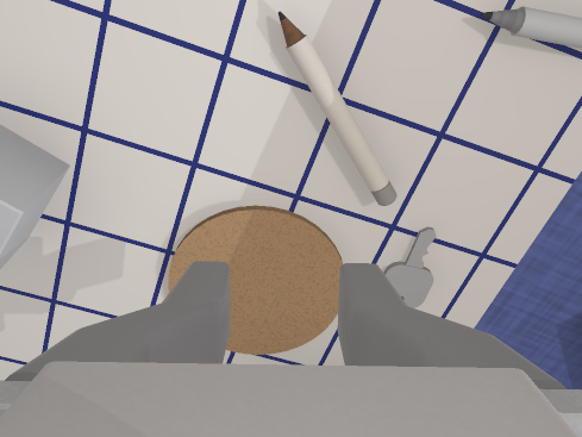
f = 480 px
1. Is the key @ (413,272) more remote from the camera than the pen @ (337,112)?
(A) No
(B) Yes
B
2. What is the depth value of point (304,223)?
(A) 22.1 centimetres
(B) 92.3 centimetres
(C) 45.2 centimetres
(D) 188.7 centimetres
A
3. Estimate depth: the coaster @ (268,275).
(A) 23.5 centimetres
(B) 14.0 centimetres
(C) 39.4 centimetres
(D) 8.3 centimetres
A
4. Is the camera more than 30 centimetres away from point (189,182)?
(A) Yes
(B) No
B
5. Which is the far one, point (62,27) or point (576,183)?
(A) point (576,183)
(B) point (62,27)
A
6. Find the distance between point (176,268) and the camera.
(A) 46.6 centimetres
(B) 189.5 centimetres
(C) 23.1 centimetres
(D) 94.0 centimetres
C
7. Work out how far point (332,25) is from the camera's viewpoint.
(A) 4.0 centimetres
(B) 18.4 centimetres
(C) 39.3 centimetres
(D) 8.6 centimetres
B
